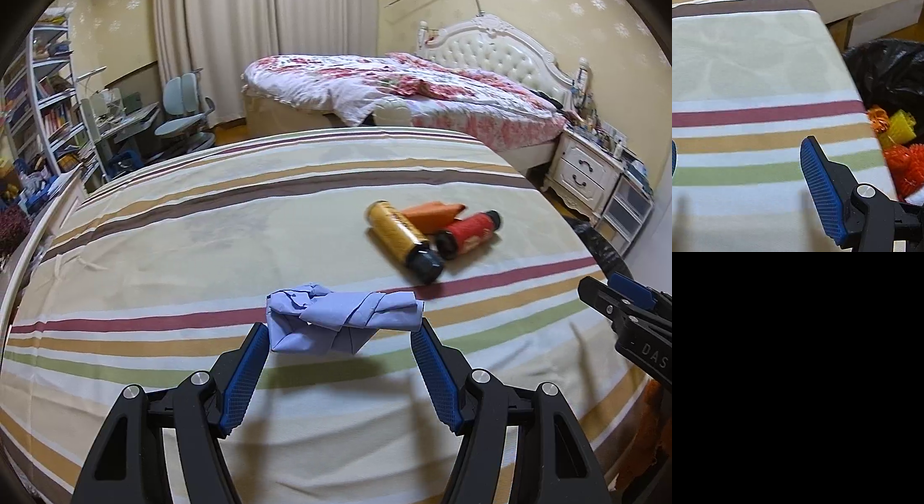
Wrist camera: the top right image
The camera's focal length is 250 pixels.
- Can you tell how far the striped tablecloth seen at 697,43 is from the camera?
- 20.1 cm
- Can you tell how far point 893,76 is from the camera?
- 34.7 cm
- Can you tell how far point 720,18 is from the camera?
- 22.4 cm
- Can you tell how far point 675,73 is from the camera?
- 17.7 cm
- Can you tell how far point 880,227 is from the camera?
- 7.1 cm
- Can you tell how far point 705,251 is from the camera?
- 11.2 cm
